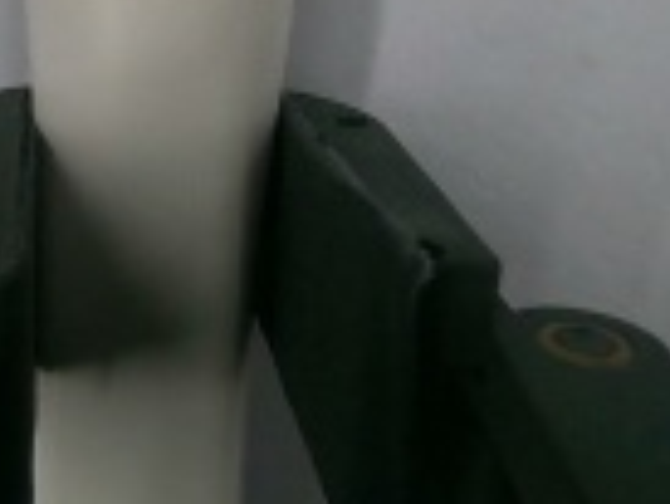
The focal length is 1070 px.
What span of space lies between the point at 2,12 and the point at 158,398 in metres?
0.048

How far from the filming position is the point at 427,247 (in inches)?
3.14

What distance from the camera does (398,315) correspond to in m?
0.080

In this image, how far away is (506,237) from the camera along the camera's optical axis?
4.63 inches

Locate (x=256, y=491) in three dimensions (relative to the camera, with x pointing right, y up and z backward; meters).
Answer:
(-0.009, -0.027, -0.124)

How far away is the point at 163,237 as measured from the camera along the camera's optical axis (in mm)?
94

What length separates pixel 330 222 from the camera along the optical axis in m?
0.090

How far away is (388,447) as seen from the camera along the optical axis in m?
0.084

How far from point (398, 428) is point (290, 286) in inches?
0.82

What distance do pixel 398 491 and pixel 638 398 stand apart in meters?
0.020

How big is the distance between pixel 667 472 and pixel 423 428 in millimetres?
20

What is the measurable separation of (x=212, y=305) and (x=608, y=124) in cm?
4.5

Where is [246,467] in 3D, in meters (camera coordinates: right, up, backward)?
(-0.010, -0.024, -0.121)

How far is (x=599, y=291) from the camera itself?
11.9cm

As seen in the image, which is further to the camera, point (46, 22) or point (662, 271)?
point (662, 271)

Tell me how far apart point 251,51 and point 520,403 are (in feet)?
0.121

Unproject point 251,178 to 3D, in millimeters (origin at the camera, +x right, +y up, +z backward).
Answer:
(-8, 7, -96)

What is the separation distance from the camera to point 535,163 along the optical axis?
0.378 ft

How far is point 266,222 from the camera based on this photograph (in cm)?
10.3
